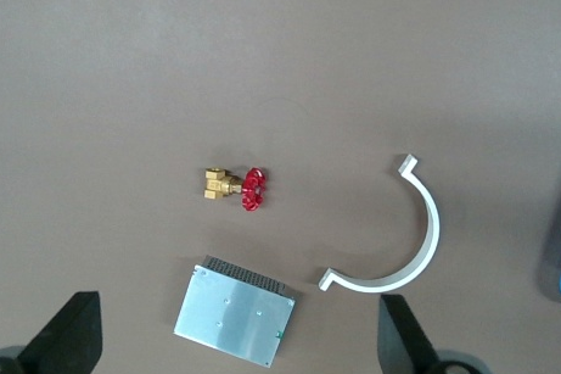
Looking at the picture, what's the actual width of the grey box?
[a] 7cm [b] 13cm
b
